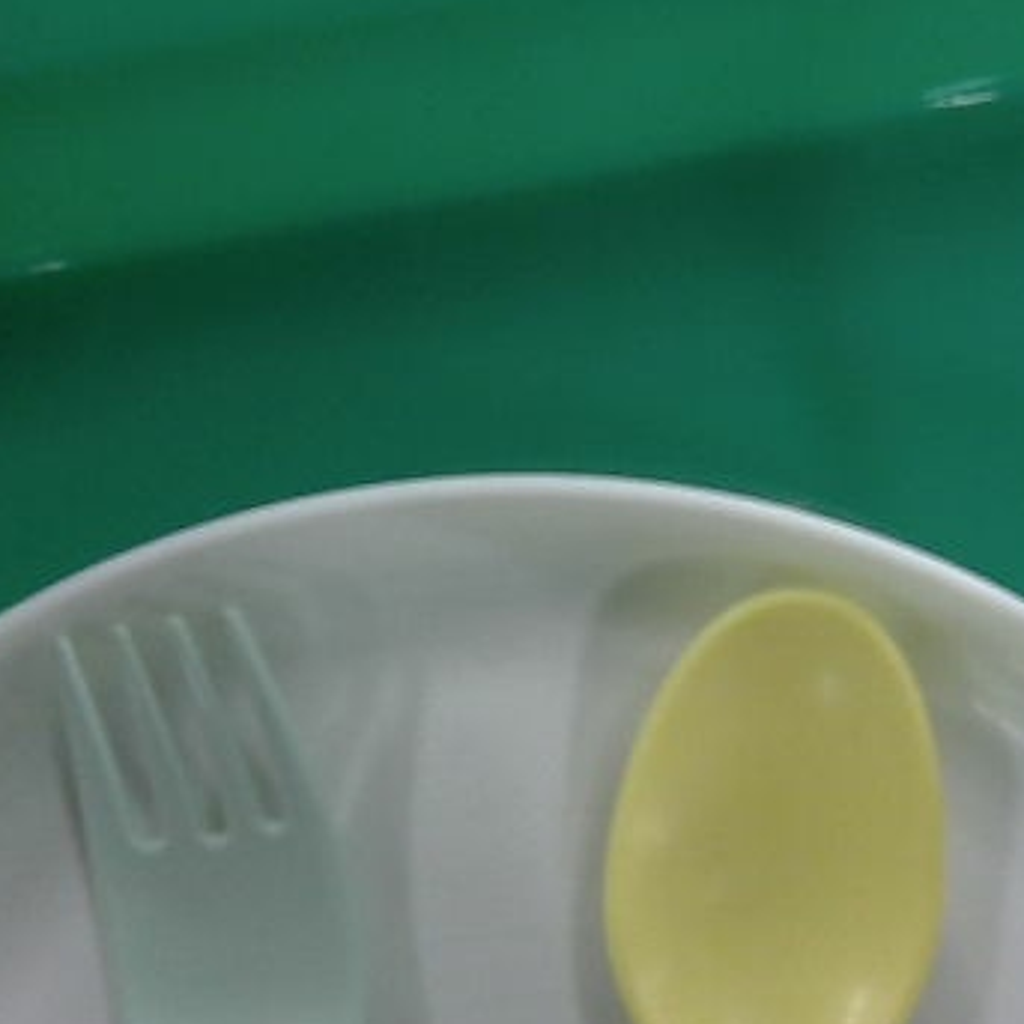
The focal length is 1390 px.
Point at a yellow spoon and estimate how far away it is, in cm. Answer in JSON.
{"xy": [777, 849], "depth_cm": 13.7}
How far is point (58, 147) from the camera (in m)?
0.124
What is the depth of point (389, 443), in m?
0.146
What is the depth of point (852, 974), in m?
0.137
